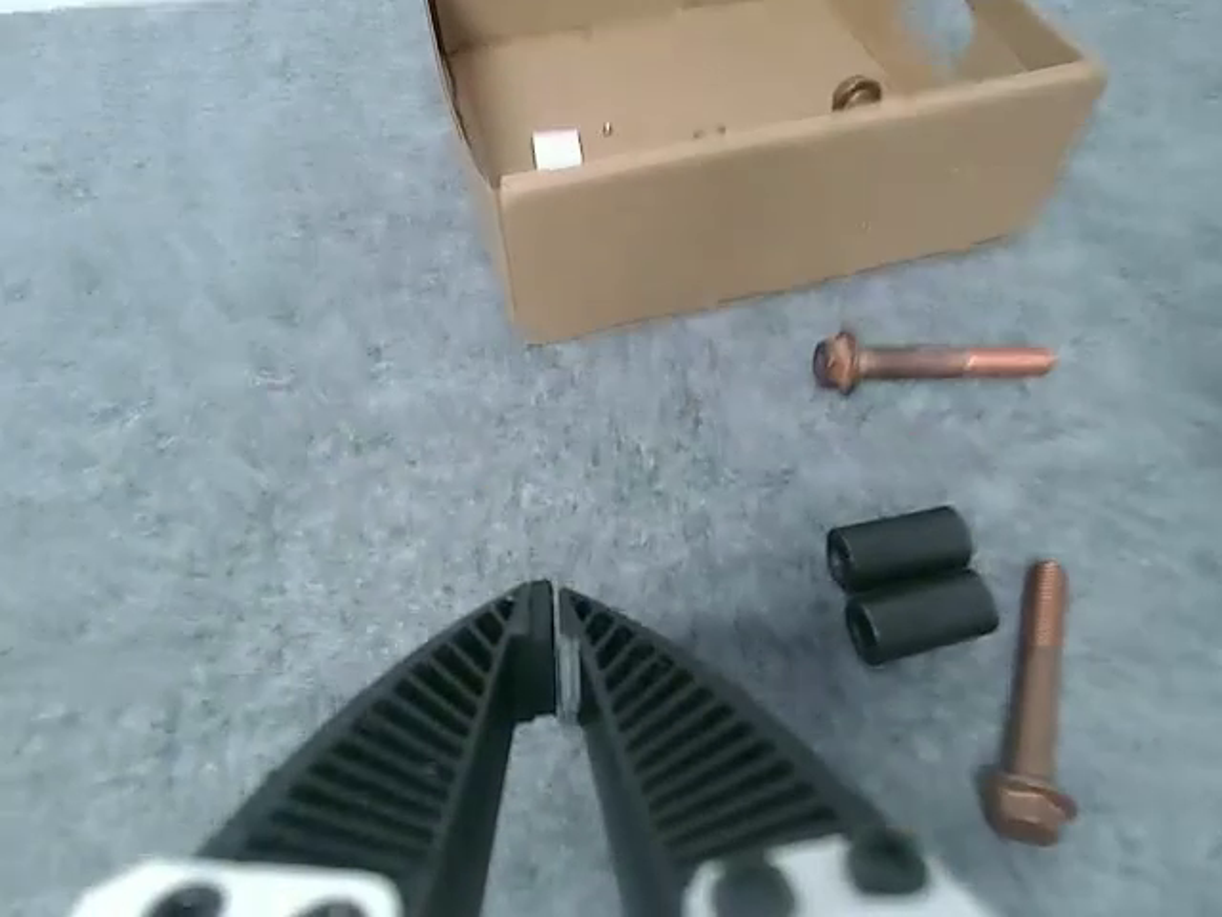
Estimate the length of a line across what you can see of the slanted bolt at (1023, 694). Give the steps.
True span ≈ 6.1 cm
Endpoints: (1020, 611), (1029, 844)
Apparent span = √((1029 - 1020)² + (844 - 611)²) = 233 px
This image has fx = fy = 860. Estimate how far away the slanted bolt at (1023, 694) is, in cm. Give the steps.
Depth = focal length × true span / apparent span = 860 × 6.1 / 233 = 22.5 cm
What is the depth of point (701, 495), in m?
0.257
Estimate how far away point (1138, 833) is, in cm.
20.5
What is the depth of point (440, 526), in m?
0.252
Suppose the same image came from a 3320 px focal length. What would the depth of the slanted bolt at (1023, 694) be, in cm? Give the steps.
Depth = focal length × true span / apparent span = 3320 × 6.1 / 233 = 86.9 cm
